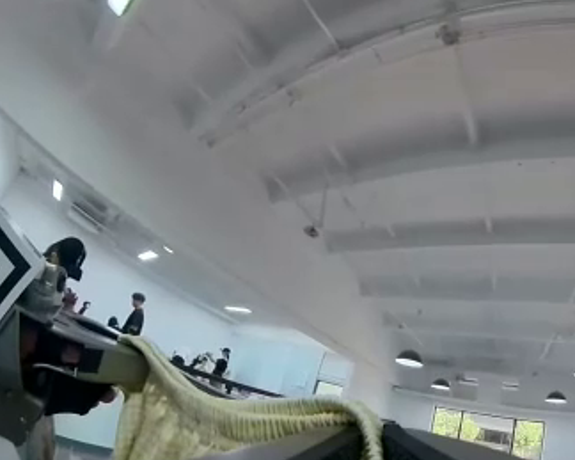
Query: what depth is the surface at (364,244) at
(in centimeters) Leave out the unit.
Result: 449.4
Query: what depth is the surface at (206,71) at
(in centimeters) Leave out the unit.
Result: 285.4
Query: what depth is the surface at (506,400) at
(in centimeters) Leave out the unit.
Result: 427.3
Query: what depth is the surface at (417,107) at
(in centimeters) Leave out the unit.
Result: 240.4
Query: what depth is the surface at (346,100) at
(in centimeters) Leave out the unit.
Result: 271.9
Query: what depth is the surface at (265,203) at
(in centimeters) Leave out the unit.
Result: 437.3
